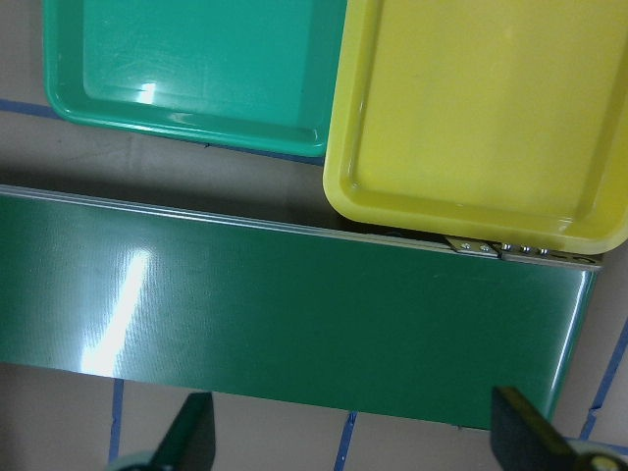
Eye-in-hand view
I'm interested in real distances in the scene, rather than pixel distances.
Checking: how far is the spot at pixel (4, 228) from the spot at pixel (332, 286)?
about 26.2 centimetres
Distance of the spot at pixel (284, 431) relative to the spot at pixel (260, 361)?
about 14.1 centimetres
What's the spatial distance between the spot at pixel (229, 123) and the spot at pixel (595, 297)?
about 37.3 centimetres
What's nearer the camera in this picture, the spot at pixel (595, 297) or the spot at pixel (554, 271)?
the spot at pixel (554, 271)
